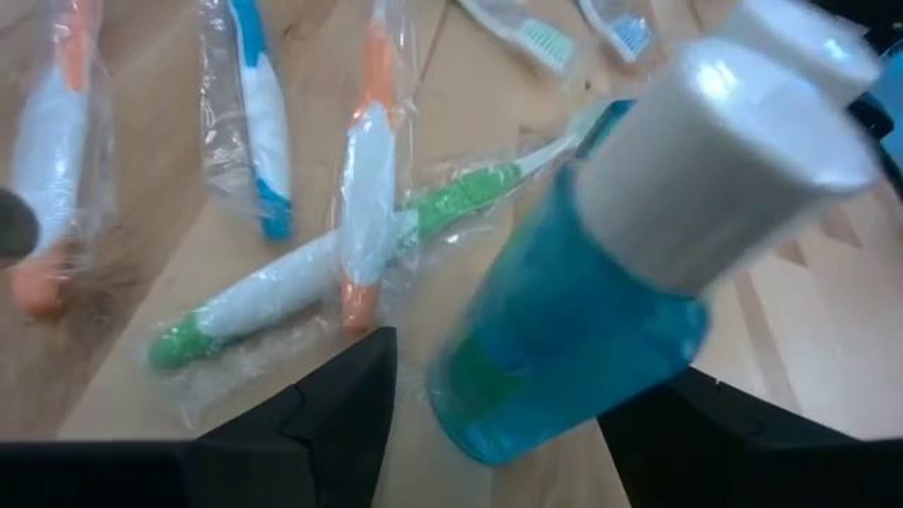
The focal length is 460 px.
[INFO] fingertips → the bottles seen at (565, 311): 49 mm.
